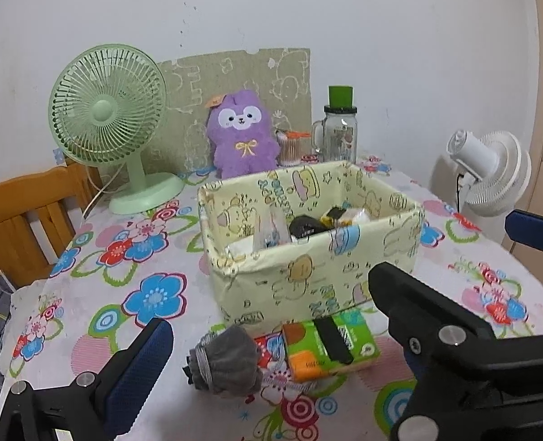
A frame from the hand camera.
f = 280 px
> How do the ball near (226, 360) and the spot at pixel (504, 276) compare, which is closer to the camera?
That's the ball near (226, 360).
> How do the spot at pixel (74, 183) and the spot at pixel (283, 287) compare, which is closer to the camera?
That's the spot at pixel (283, 287).
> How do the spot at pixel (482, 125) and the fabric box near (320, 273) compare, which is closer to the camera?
That's the fabric box near (320, 273).
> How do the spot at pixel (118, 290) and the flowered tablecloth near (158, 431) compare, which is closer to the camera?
That's the flowered tablecloth near (158, 431).
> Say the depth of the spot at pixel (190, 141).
Approximately 64.5 centimetres.
